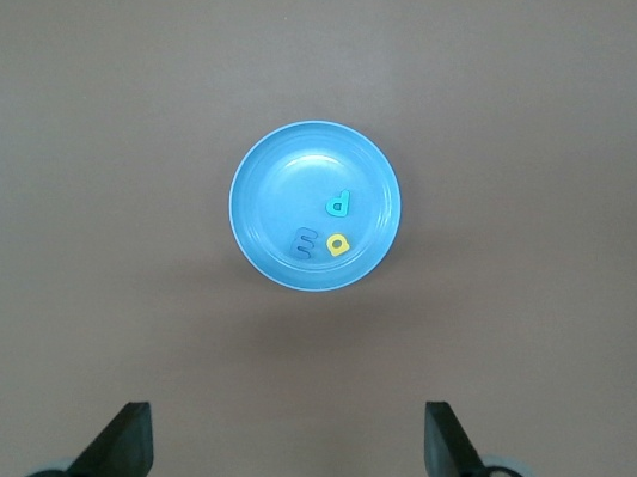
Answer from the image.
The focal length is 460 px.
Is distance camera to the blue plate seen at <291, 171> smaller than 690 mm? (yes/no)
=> yes
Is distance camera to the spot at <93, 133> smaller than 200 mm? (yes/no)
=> no
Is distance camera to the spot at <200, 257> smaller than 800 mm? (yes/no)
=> yes
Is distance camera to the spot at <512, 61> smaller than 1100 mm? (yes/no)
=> yes
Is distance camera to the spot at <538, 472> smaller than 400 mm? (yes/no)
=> no
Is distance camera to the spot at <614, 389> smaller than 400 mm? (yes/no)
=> no
